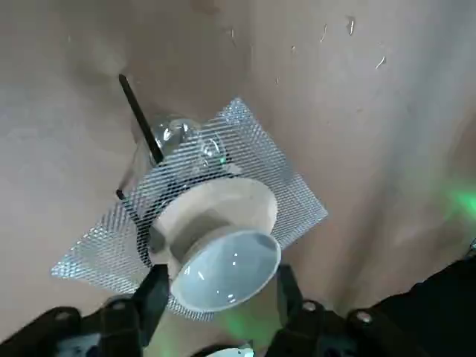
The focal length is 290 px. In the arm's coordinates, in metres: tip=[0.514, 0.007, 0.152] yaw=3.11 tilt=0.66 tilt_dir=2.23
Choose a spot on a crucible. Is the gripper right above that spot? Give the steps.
Crucible: pixel (223, 256)
Where the gripper would land: (224, 276)
Gap right in the image ≈ 0.001 m
Gap up in the image ≈ 0.014 m
Image right, in the arm's axes = (cos(yaw), sin(yaw)) = (cos(3.11), sin(3.11)) = (-1.000, 0.032)
Image up, in the arm's axes = (-sin(yaw), cos(yaw)) = (-0.032, -1.000)
Move = gap right × image right + gap up × image up = 0.001 × (-1.000, 0.032) + 0.014 × (-0.032, -1.000) = (-0.001, -0.014) m
Goal = tip + move = (0.514, 0.007) + (-0.001, -0.014) = (0.513, -0.007) m
Length of the move = √((-0.001)² + (-0.014)²) = 0.014 m
Lined up (within 0.02 m)? 0.014 < 0.02, so yes
